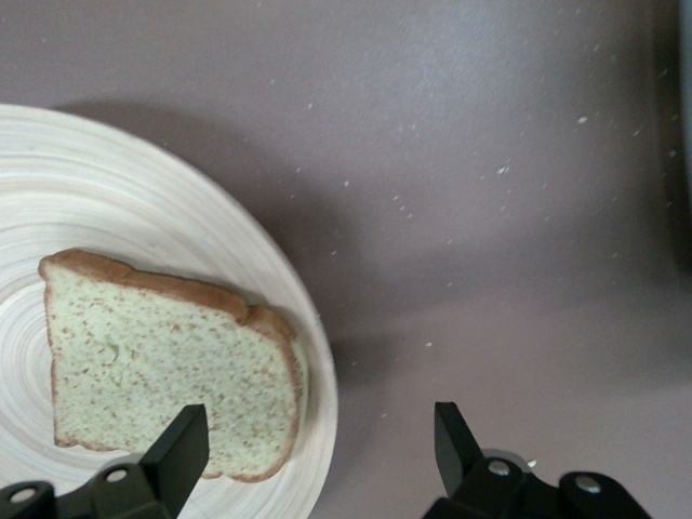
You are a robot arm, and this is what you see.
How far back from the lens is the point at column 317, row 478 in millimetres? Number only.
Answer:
228
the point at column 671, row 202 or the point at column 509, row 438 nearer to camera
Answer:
point at column 671, row 202
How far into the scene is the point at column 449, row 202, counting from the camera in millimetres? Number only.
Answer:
227
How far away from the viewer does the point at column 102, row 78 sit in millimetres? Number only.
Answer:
212
